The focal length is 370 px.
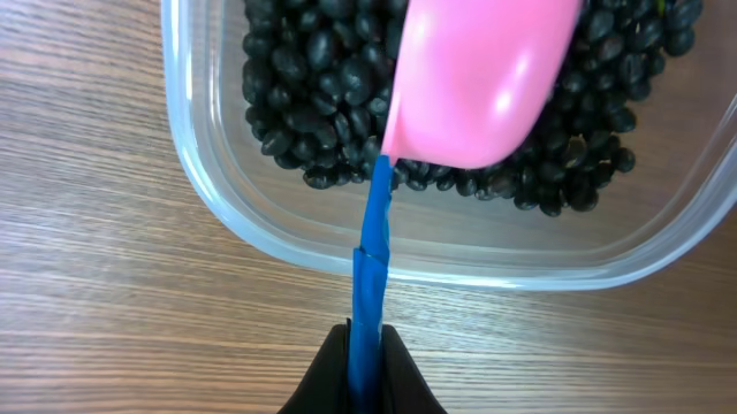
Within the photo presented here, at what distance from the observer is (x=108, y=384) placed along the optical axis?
0.197m

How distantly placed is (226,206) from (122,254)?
11.3 cm

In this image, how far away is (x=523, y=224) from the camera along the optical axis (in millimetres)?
197

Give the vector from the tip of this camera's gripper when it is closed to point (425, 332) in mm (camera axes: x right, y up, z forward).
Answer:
(36, -39, 123)

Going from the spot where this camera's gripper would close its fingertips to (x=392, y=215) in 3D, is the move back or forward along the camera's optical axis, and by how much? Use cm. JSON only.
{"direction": "forward", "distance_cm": 8.6}

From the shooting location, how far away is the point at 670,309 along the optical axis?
246mm

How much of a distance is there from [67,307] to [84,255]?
31 millimetres

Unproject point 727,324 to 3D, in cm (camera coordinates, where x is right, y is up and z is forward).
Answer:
(25.8, -8.4, 26.3)

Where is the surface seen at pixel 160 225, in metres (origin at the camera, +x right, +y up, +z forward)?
(-0.090, -0.009, 0.164)

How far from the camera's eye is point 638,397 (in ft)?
0.932

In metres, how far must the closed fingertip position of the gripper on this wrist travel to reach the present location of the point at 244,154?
0.099

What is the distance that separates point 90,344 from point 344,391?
180mm

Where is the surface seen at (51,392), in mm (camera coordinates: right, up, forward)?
(-163, -97, 193)

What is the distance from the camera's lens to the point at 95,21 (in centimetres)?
12.9

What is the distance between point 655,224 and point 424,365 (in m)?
0.158

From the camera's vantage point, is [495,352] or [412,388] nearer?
[412,388]

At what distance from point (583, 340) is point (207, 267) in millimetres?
237

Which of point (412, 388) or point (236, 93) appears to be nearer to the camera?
point (412, 388)

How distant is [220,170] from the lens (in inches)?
3.39

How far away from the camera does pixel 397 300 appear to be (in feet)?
0.671

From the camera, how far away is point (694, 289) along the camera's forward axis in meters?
0.242

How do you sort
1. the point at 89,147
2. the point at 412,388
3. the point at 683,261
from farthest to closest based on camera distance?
the point at 683,261, the point at 89,147, the point at 412,388

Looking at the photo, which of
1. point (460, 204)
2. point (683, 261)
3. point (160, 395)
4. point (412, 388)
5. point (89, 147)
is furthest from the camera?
point (683, 261)

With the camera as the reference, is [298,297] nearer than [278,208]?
No

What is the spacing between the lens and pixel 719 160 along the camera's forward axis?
0.657ft

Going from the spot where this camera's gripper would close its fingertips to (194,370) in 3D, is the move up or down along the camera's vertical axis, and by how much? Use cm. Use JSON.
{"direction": "down", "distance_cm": 5.5}

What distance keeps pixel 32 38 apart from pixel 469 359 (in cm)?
26.1
